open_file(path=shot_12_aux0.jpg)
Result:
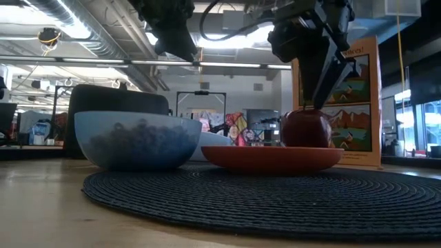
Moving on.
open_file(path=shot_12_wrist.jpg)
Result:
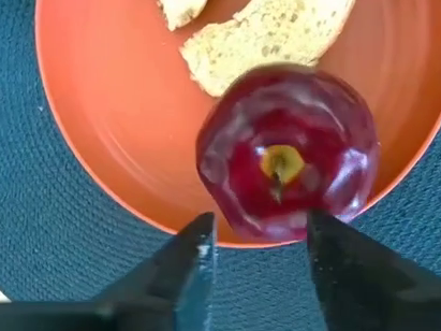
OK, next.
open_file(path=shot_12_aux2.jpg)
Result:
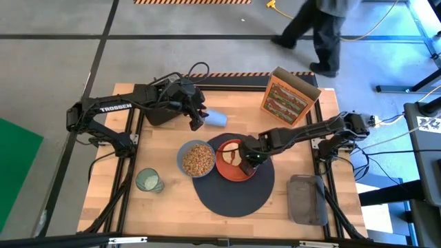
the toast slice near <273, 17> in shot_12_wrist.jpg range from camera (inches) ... 6.2
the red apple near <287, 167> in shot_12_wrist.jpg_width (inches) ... 2.5
